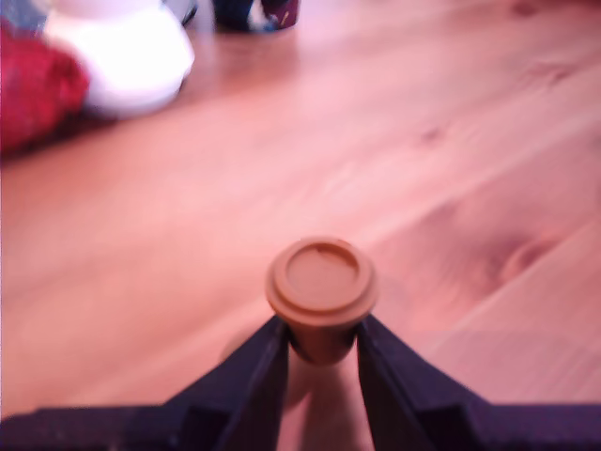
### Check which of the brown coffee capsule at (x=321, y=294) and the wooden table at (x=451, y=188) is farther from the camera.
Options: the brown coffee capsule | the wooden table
the wooden table

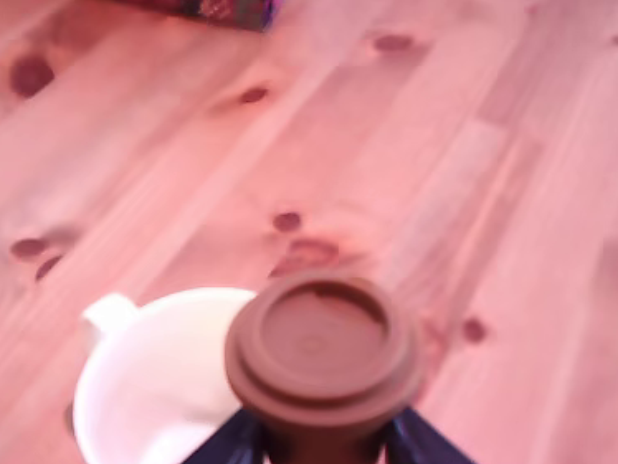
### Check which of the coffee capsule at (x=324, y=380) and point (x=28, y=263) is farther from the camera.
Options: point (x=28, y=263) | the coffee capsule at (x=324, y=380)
point (x=28, y=263)

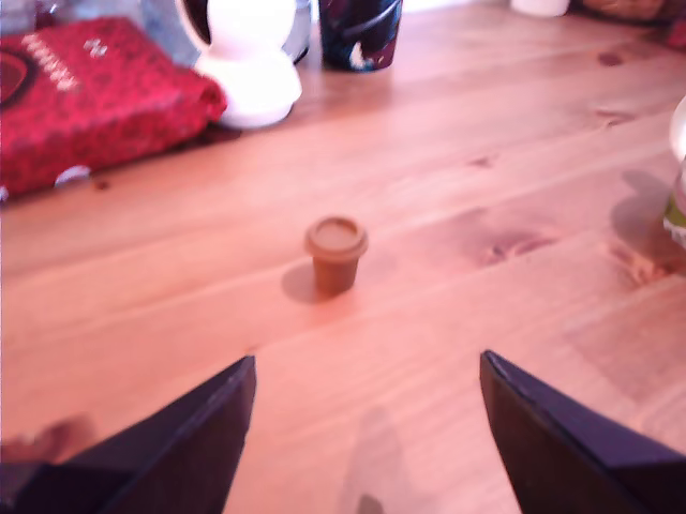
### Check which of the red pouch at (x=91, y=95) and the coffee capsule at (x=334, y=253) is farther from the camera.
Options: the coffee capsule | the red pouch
the red pouch

